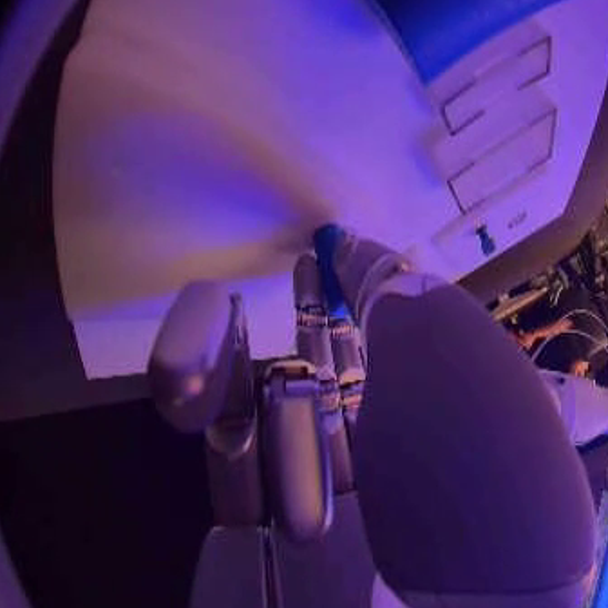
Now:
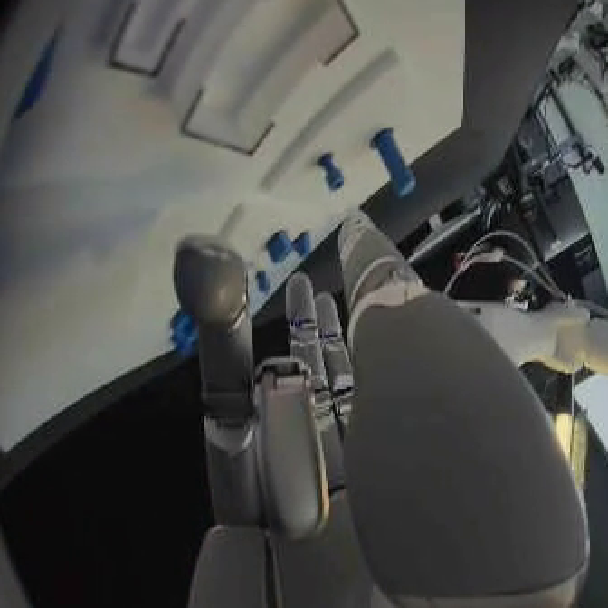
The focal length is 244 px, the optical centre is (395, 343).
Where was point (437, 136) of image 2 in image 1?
[544, 221]
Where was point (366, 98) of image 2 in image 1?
[521, 188]
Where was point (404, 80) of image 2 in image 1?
[544, 178]
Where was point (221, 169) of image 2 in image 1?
[421, 212]
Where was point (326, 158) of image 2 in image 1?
[482, 227]
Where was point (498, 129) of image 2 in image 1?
[584, 216]
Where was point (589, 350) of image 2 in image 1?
out of view
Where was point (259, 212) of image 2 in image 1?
[419, 256]
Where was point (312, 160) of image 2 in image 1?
[472, 225]
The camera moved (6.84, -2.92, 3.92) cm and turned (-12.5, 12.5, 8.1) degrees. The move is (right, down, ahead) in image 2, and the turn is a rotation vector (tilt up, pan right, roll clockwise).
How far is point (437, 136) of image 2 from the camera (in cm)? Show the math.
In image 1: (544, 221)
Lens distortion: too large to triangulate
Depth by eye ≈ 23.4 cm
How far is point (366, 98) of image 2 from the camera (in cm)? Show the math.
In image 1: (521, 188)
Lens distortion: too large to triangulate
Depth by eye ≈ 12.2 cm
